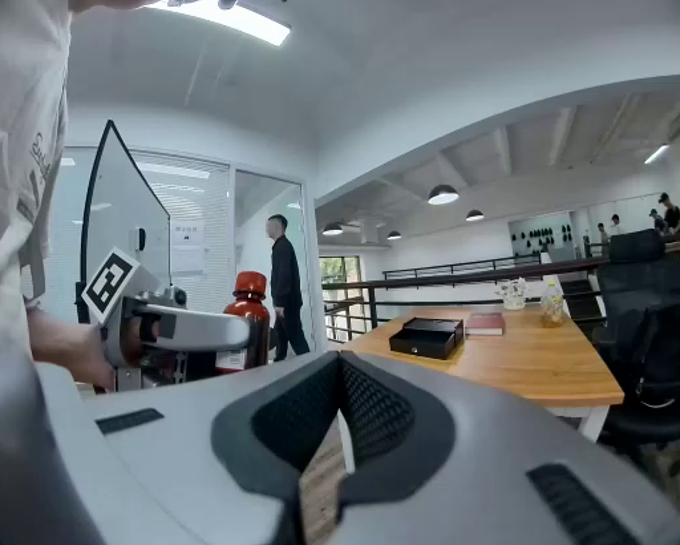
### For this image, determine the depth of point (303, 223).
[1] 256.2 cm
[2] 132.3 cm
[1] 256.2 cm

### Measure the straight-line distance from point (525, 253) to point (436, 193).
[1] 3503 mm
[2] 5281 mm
[2] 5281 mm

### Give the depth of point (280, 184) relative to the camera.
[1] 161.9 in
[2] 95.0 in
[2] 95.0 in

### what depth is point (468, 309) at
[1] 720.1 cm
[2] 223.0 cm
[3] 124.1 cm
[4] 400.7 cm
[3] 124.1 cm

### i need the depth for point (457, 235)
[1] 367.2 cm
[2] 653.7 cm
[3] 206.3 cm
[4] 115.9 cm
[2] 653.7 cm

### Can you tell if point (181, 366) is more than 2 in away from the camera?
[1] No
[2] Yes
[2] Yes

